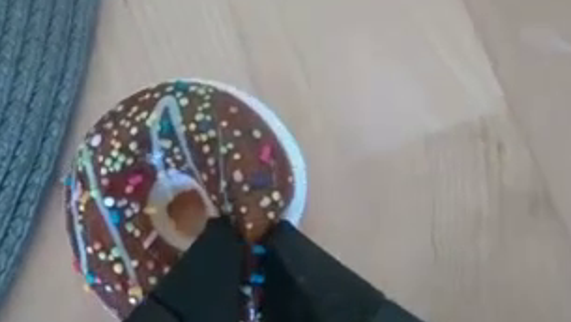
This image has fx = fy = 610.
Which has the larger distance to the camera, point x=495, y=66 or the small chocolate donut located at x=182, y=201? Point x=495, y=66.
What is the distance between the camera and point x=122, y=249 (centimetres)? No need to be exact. About 11 centimetres.
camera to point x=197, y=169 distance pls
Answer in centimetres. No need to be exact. About 11 centimetres.
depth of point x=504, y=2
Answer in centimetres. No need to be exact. About 14 centimetres.
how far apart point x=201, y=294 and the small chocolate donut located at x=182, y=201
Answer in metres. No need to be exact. About 0.03 metres.
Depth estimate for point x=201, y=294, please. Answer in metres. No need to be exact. About 0.08 metres.
